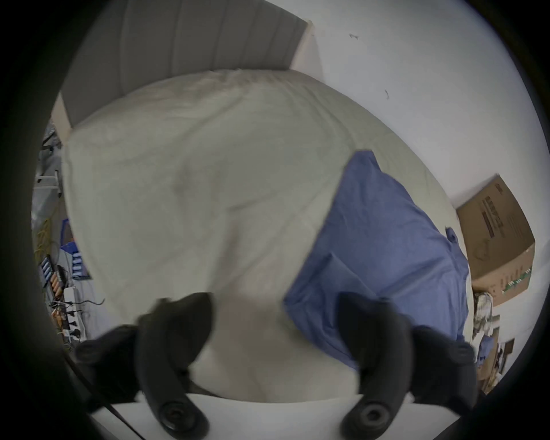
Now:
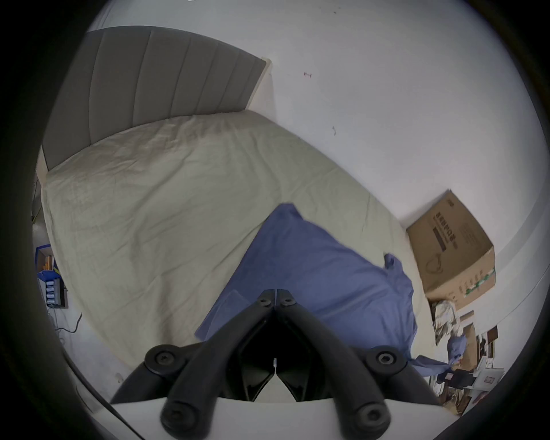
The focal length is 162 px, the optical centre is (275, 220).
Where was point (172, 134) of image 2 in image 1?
[220, 79]
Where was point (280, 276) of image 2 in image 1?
[374, 228]
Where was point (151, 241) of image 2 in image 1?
[207, 170]
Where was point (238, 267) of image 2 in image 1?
[330, 210]
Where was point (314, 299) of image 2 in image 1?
[404, 261]
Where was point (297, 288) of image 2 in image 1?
[390, 245]
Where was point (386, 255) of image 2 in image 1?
[447, 229]
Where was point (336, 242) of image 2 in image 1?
[412, 202]
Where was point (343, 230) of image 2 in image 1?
[414, 192]
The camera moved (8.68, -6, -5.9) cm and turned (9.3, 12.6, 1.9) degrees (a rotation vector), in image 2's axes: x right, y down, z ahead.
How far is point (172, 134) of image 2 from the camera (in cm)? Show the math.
Match in image 1: (220, 79)
Lens distortion: too large to triangulate
Estimated depth ≈ 39.8 cm
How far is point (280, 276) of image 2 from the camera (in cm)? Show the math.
Match in image 1: (374, 228)
Lens distortion: too large to triangulate
Estimated depth ≈ 28.9 cm
